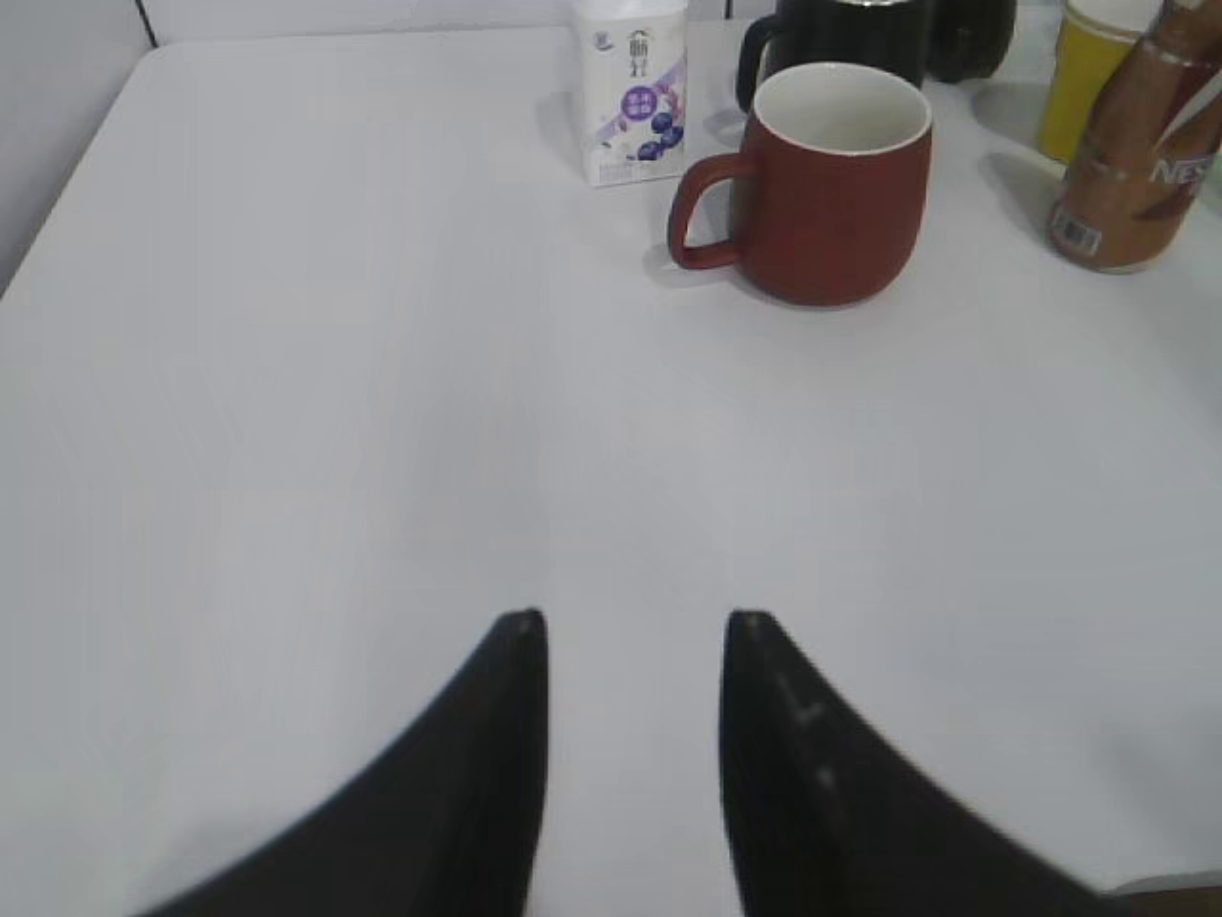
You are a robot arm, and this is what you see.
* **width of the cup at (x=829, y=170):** 3.5 inches
